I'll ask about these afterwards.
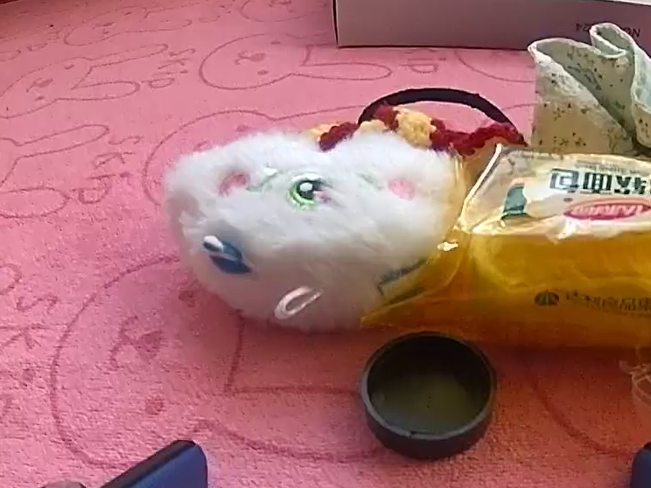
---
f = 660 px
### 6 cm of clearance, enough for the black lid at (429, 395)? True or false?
true

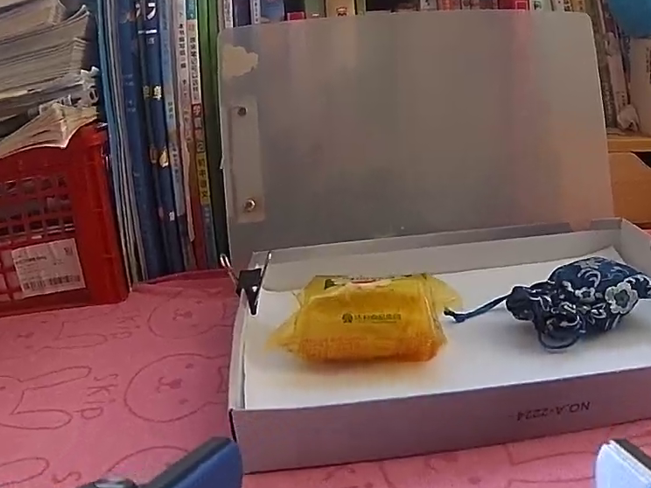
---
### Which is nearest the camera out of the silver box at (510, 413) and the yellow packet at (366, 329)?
silver box

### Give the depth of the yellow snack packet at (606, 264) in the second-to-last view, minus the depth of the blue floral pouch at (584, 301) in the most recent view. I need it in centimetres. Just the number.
-24.9

